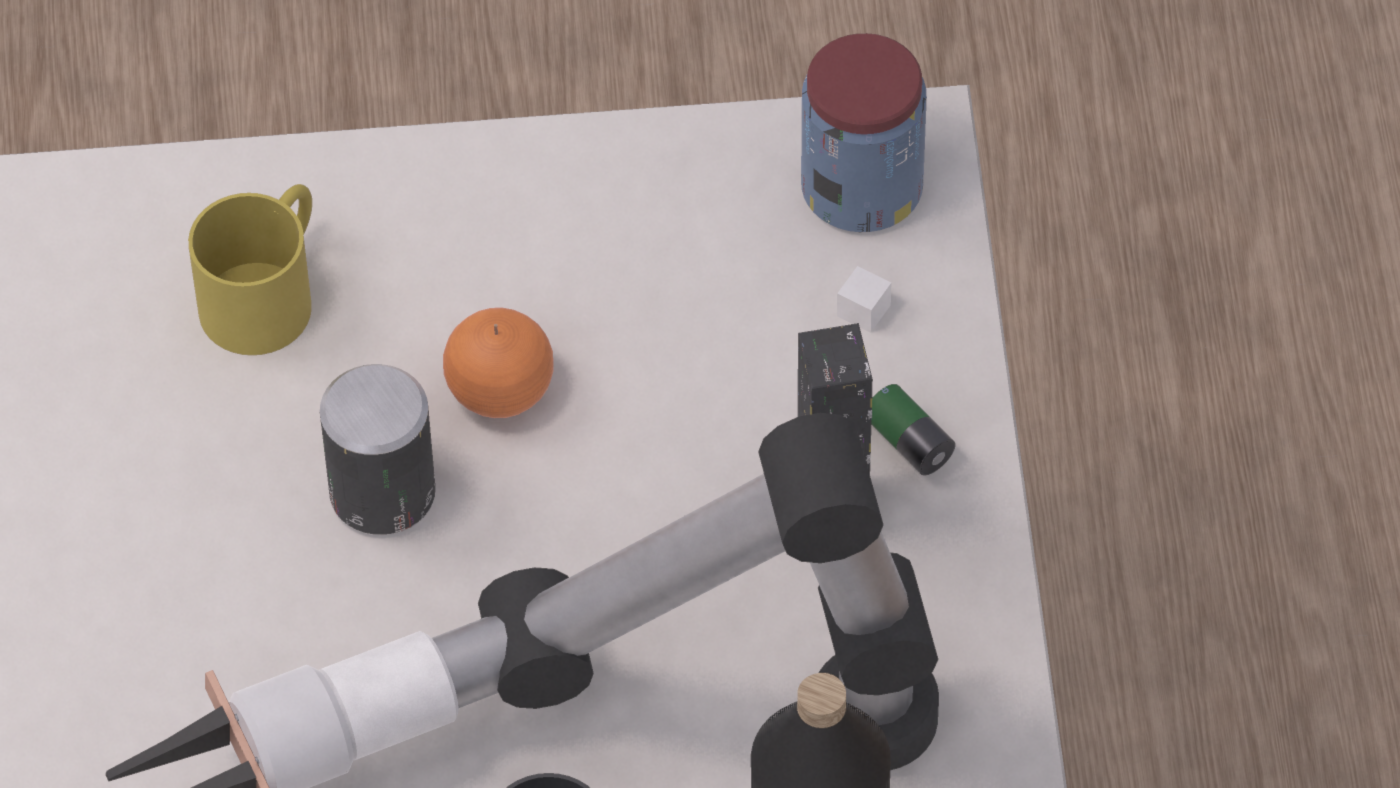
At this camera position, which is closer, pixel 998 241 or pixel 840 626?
pixel 840 626

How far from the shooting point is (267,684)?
367.8 cm

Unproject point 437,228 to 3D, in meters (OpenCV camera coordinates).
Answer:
(-0.189, -0.119, 4.017)

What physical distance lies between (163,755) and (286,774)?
8.4 cm

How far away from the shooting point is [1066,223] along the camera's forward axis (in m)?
4.946

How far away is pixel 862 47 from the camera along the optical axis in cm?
394.0

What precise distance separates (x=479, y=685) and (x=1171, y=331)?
4.332ft

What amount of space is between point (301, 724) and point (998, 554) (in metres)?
0.519

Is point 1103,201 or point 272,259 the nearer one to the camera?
point 272,259

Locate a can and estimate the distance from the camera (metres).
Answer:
[378, 449], 3.780 metres

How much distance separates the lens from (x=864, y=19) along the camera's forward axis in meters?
5.077

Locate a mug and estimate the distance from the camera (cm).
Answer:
(252,270), 399.3 cm

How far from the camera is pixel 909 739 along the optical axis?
3735mm

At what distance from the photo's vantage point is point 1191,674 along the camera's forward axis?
15.361 ft

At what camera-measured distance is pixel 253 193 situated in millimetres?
3931

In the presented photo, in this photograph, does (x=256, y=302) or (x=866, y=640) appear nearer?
(x=866, y=640)

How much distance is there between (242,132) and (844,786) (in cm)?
169.6

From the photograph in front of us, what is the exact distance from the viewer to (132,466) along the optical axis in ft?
12.809

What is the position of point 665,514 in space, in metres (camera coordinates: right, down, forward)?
(-0.024, 0.084, 3.877)
